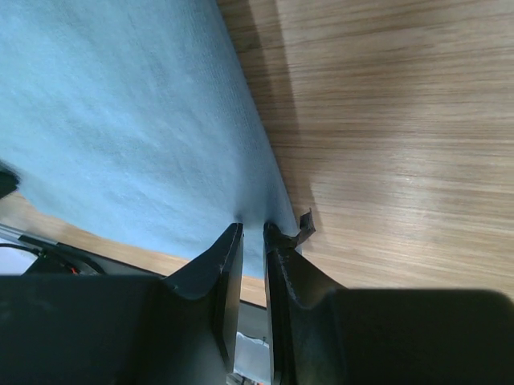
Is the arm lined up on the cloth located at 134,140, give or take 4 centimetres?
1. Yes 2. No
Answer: 2.
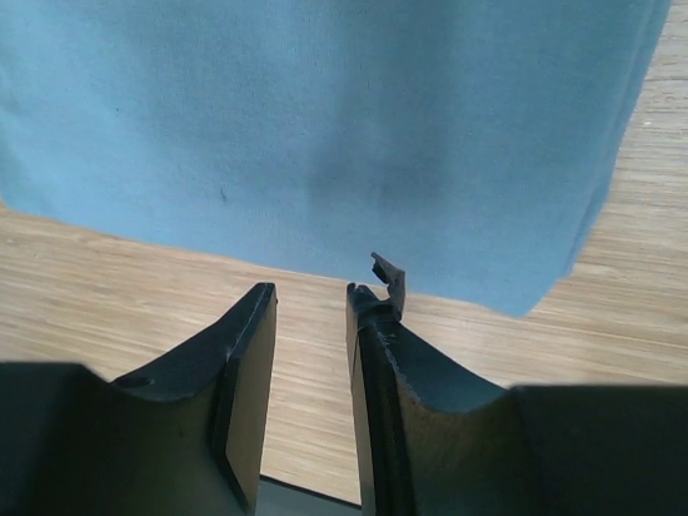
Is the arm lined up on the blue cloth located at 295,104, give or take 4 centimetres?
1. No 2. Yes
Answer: 2.
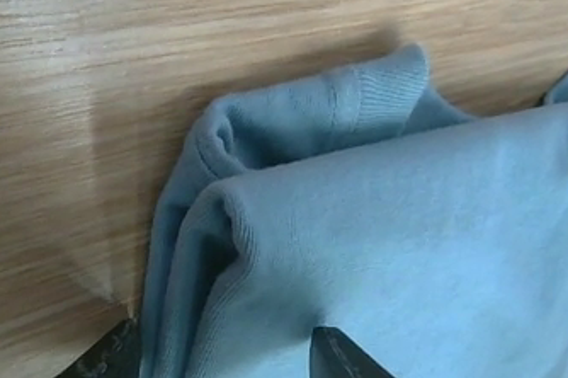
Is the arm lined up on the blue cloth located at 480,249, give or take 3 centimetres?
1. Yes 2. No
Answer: 2.
